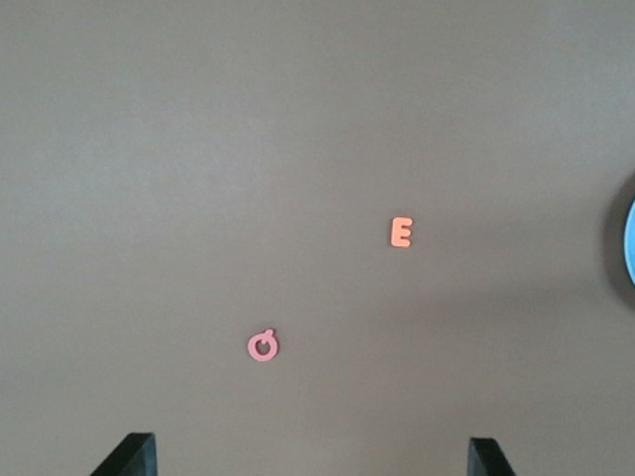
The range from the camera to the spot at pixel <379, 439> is 60.9 centimetres.
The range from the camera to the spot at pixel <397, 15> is 56.3 centimetres.
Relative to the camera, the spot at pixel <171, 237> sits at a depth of 59.8 centimetres.
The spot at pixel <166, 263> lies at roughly 60.2 centimetres from the camera.
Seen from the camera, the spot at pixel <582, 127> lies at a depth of 56.4 centimetres.
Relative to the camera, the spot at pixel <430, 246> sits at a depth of 58.4 centimetres.
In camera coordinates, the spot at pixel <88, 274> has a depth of 60.7 centimetres.
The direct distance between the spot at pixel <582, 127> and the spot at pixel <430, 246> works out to 20.8 centimetres.
